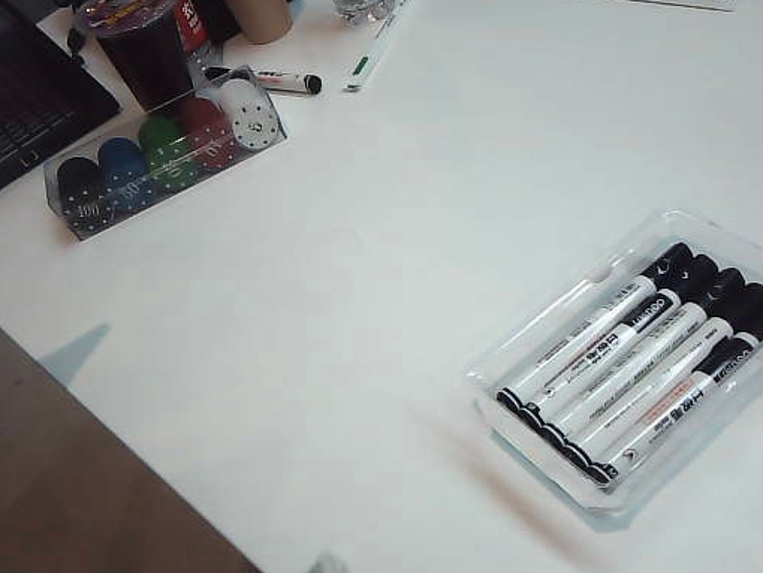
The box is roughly 0.11 m across.
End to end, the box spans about 0.17 m.
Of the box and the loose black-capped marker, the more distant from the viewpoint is the loose black-capped marker.
